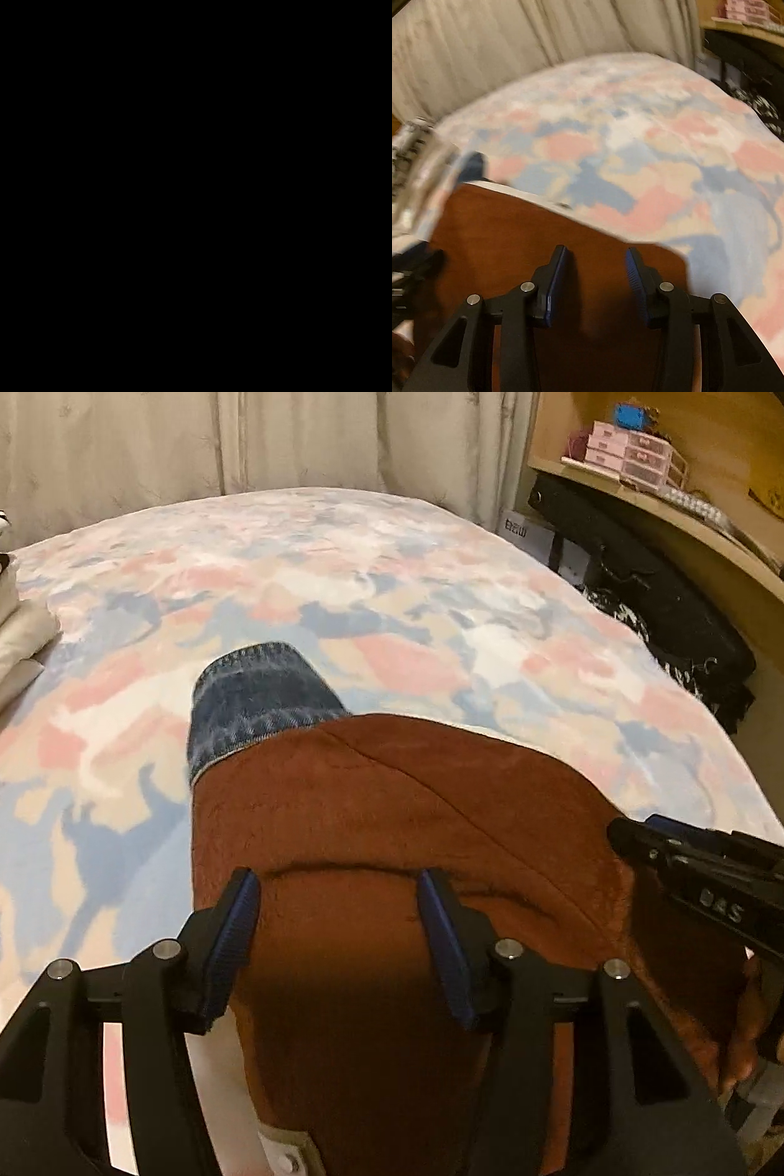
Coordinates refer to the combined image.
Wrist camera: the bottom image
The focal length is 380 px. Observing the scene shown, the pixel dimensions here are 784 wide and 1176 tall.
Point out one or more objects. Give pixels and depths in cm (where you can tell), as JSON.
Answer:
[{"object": "denim cuff", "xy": [249, 703]}, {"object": "rust-brown garment", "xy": [400, 801], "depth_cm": 15.2}, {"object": "bed", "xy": [413, 585], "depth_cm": 46.3}]

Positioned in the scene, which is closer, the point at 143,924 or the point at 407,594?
the point at 143,924

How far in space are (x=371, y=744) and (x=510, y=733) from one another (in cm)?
17.8

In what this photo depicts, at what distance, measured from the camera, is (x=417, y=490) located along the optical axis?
101.3 centimetres

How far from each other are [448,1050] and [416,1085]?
15 mm

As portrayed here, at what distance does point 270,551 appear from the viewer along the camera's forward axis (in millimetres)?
475

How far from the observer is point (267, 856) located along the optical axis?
0.435 ft

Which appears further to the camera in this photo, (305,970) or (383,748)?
(383,748)

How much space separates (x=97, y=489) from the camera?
2.132 ft

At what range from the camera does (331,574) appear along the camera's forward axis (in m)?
0.447

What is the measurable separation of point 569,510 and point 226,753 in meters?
1.213

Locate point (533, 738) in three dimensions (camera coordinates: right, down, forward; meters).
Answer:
(0.124, -0.039, 0.315)

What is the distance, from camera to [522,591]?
527 millimetres

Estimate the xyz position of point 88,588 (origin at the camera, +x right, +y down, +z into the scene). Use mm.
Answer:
(-423, -282, 364)

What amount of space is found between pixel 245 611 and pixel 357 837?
33.3 centimetres

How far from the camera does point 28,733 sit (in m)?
0.211

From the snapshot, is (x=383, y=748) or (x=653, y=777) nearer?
(x=383, y=748)

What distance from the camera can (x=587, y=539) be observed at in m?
0.826
